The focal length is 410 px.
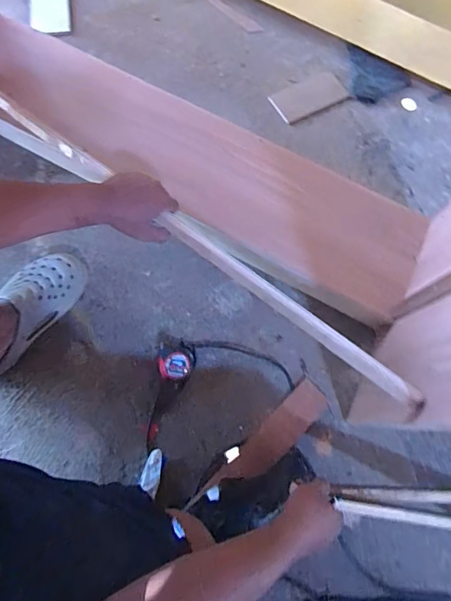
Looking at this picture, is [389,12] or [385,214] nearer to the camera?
[385,214]

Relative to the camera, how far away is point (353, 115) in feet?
3.39

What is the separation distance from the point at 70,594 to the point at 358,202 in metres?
0.80

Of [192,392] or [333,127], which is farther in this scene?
[333,127]

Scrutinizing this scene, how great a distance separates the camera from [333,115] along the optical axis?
1.04 meters

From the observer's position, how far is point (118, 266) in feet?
2.94

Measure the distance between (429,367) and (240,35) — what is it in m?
1.04

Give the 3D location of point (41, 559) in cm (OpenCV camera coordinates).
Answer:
(-19.5, 27.0, 49.2)

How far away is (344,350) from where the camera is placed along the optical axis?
1.905 ft

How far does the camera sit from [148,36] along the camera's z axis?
1.07 meters

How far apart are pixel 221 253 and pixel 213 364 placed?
1.015 feet

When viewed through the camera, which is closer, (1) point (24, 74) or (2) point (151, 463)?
(2) point (151, 463)

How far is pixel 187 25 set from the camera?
3.604 ft

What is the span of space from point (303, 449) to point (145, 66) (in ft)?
3.37

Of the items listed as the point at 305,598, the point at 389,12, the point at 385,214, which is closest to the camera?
the point at 305,598

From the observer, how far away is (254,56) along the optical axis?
1.08 meters

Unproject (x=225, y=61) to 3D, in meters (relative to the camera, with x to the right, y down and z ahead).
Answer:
(-0.001, -0.681, 1.067)

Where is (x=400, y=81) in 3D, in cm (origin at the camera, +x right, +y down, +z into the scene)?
(50.6, -63.1, 106.6)

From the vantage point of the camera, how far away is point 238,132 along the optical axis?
2.954 feet

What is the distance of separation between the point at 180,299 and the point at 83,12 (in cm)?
92.3

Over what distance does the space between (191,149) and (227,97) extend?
26.5 centimetres

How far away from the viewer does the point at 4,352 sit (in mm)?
800

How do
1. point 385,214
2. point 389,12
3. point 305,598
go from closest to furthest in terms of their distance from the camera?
point 305,598 → point 385,214 → point 389,12
